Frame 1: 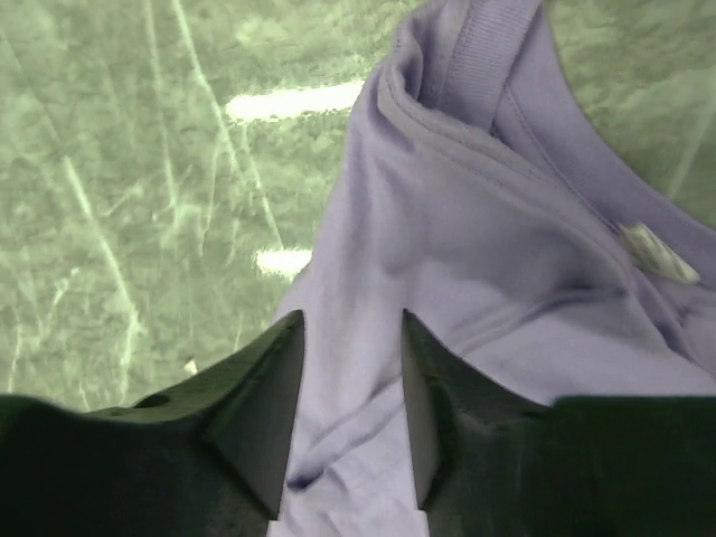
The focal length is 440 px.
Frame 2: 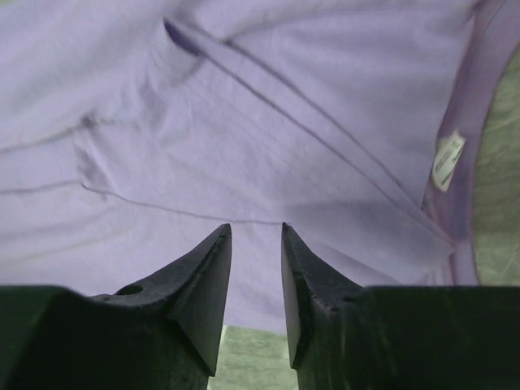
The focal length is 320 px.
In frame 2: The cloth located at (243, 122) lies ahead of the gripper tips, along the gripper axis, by 7.0 centimetres.
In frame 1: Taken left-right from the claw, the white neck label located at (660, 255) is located 10.5 centimetres to the right.
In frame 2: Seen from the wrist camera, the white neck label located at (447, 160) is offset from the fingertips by 9.4 centimetres to the right.
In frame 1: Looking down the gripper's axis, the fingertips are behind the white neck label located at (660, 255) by 1.7 centimetres.
